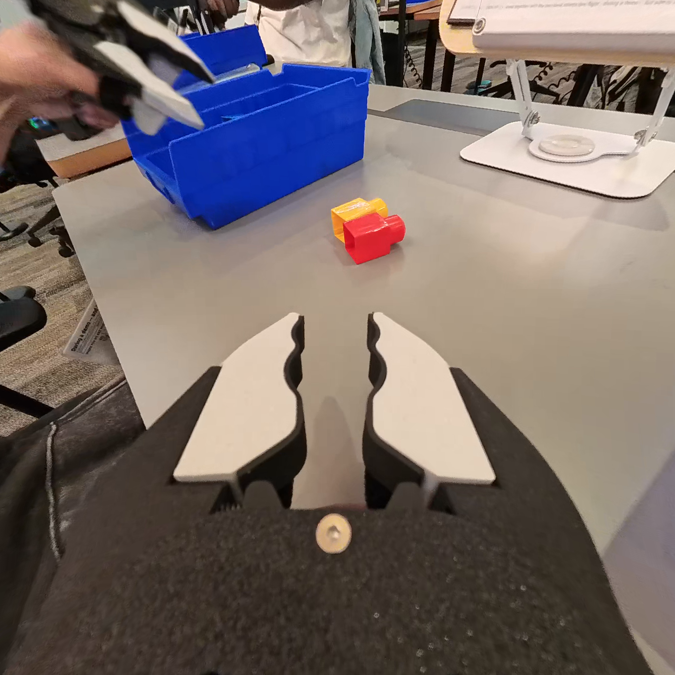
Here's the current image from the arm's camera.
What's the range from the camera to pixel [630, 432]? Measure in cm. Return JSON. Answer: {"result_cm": 16.4}
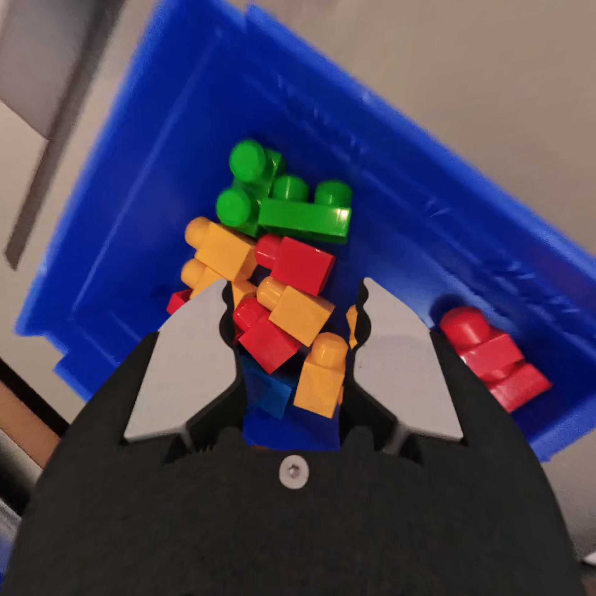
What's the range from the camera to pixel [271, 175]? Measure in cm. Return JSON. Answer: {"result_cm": 18.2}
